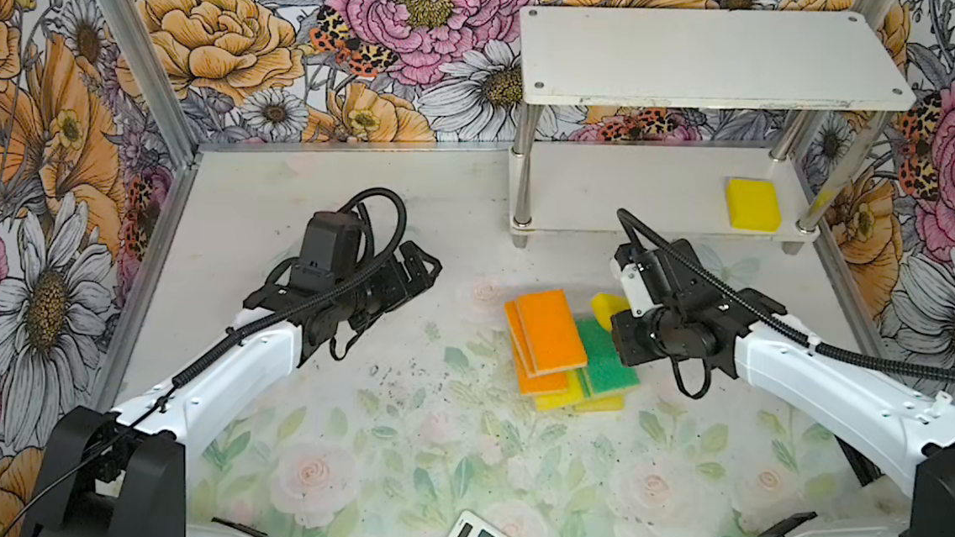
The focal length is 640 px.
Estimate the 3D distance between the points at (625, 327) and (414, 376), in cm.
32.6
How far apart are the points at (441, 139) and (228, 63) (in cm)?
42.1
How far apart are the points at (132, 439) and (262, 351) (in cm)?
12.8
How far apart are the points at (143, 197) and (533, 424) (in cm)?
77.7
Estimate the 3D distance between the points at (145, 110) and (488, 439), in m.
0.824
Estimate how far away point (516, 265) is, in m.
1.073
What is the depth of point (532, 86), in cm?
83.3
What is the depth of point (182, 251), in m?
1.092
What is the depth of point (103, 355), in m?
1.007
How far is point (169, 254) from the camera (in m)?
1.086
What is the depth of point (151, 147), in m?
1.169
